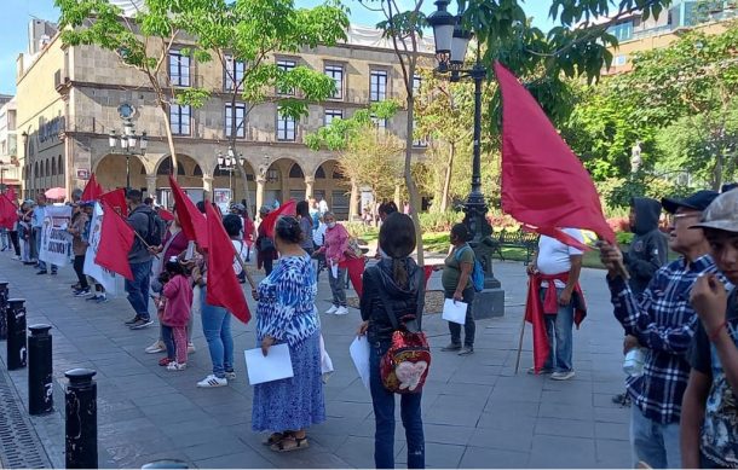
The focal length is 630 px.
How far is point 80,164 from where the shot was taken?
3875cm

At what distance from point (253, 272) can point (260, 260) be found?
2.92 metres

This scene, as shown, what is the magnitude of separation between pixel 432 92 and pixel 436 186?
744 cm

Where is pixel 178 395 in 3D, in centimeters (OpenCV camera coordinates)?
(-185, 156, 615)

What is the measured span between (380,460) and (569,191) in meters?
2.13

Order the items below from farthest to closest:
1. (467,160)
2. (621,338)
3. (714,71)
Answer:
(467,160) → (714,71) → (621,338)

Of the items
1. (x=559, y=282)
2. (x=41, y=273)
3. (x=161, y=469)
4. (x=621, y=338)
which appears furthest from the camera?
(x=41, y=273)

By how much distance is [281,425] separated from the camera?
15.0 ft

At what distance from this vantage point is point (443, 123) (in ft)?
94.2

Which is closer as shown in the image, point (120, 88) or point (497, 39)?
point (497, 39)

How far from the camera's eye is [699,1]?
71.5ft

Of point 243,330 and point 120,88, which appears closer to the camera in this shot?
point 243,330

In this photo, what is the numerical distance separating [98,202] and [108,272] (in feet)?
4.62

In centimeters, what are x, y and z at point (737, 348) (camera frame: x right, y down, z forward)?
(109, 34, 186)

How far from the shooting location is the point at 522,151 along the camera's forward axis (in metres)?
2.66

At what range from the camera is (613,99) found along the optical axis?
2389 centimetres

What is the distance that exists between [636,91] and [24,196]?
54.4 metres

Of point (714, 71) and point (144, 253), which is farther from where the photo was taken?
point (714, 71)

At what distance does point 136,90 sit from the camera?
39.1m

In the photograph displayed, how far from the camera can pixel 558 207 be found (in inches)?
105

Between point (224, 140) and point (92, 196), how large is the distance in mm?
31412

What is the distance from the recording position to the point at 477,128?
34.6 feet

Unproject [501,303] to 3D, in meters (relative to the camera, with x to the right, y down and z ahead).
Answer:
(2.11, 1.10, 10.09)
